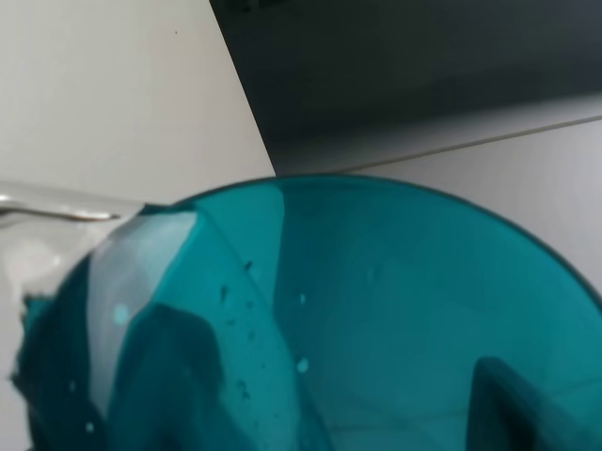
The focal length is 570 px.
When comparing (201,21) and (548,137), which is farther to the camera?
(548,137)

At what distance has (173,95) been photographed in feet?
1.34

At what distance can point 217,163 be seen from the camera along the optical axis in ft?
1.52

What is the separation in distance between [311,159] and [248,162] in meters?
0.28

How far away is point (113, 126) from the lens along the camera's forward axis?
0.33m

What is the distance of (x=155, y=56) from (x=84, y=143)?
11.7 centimetres

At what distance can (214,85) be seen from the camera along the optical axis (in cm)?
48.6

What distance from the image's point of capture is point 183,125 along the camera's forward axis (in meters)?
0.42

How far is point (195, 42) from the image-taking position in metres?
0.46

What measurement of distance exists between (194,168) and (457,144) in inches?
16.61

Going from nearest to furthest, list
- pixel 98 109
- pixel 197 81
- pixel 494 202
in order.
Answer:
pixel 98 109
pixel 197 81
pixel 494 202

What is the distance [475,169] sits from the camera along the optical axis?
28.17 inches

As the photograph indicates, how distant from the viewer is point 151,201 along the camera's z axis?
35.6 cm

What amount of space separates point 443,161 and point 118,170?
49.8cm

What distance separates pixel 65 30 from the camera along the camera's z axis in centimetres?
30.4

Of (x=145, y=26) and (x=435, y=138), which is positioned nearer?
(x=145, y=26)

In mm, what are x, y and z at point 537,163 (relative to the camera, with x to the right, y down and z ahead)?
(282, -77, 695)

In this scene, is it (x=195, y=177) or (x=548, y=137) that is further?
(x=548, y=137)

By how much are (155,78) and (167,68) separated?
0.02m

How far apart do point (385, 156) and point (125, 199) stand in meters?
0.48

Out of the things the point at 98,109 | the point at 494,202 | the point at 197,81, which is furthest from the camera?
the point at 494,202

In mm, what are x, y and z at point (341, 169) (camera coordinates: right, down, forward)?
(52, -77, 771)

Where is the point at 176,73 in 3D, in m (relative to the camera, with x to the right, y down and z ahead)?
(-0.092, -0.112, 0.420)
